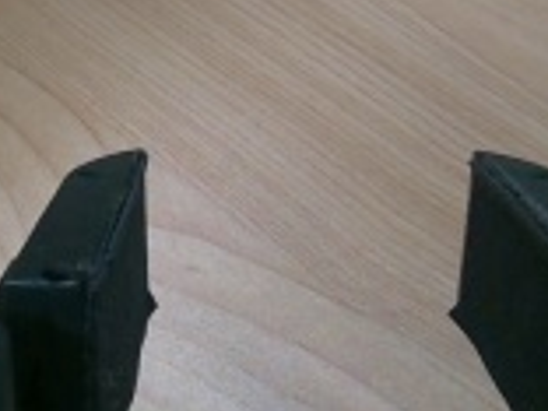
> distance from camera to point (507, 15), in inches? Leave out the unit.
8.7
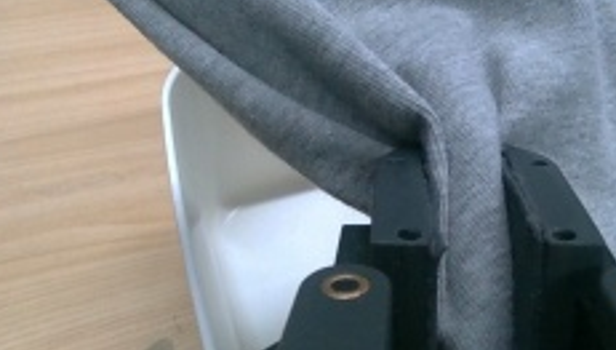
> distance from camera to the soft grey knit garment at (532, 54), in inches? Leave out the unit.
4.6
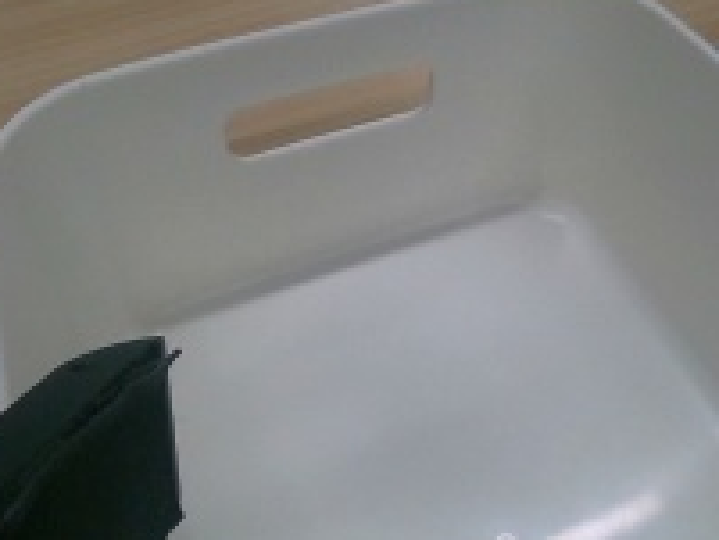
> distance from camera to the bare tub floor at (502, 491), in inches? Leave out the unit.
9.4
